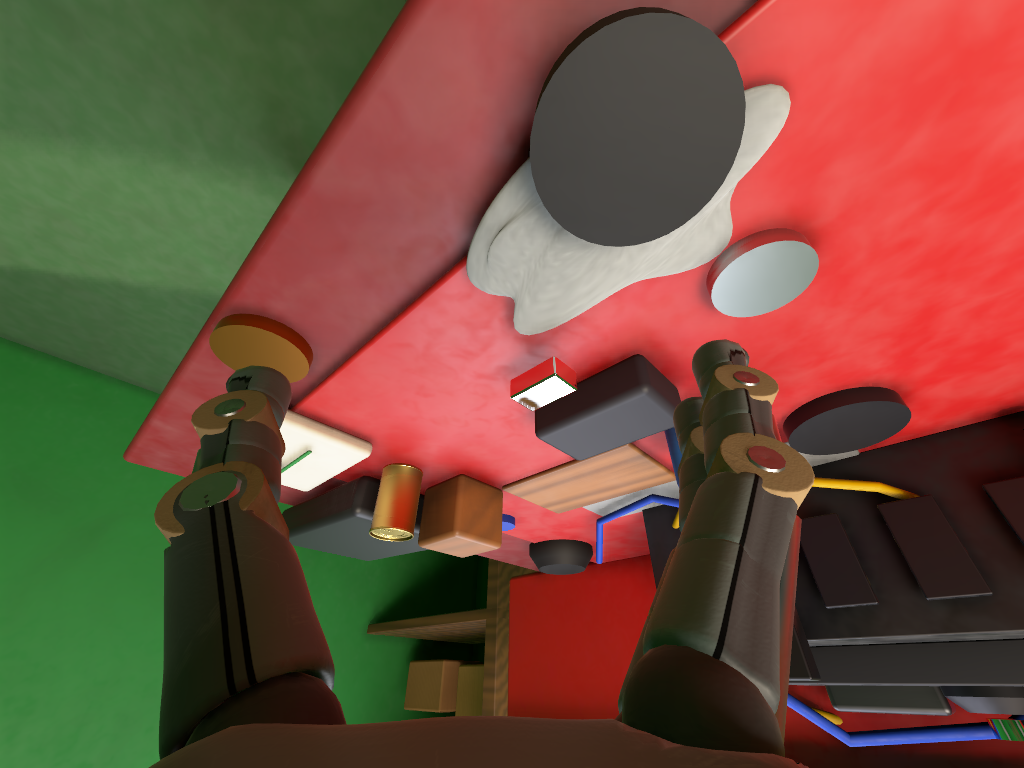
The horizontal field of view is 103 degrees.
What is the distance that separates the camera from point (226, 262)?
1185 millimetres

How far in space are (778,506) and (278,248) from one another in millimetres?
343

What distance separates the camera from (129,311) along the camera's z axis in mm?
1347

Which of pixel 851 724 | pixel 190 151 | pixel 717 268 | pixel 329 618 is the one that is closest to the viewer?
pixel 717 268

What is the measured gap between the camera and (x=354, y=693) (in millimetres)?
1811

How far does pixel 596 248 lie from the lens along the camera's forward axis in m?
0.265

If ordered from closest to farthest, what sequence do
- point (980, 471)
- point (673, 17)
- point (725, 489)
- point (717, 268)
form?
point (725, 489), point (673, 17), point (717, 268), point (980, 471)

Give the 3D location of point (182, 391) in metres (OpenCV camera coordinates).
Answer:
(-0.367, 0.008, 0.454)

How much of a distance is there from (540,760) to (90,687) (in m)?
2.053

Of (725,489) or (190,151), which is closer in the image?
(725,489)

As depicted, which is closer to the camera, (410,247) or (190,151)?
(410,247)

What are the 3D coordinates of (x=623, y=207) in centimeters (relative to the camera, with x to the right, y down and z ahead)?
(6.0, -9.5, 21.8)

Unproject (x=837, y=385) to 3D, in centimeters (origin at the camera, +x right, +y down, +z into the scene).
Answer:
(32.7, 0.2, 40.9)

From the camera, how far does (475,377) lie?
40.6 centimetres

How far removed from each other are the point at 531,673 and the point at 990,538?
0.922 m

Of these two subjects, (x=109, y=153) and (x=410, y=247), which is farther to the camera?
(x=109, y=153)

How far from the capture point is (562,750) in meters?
0.037

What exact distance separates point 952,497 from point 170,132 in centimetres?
149.2

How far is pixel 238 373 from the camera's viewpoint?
109 mm

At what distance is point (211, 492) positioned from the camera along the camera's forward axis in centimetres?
7.2

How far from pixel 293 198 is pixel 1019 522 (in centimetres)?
70.6

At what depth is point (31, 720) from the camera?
3.893ft

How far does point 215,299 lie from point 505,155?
141.9cm
